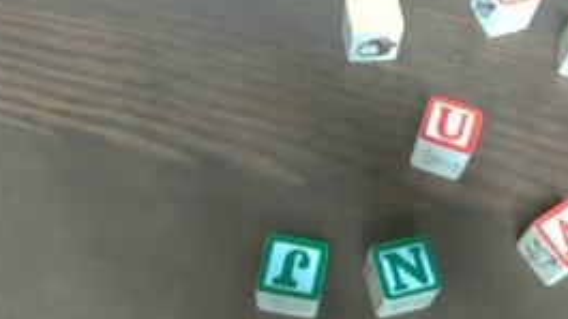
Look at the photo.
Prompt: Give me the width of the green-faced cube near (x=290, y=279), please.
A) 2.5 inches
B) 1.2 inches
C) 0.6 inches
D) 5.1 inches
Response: B

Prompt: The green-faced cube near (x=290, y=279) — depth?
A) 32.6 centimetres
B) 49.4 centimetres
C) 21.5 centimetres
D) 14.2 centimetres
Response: A

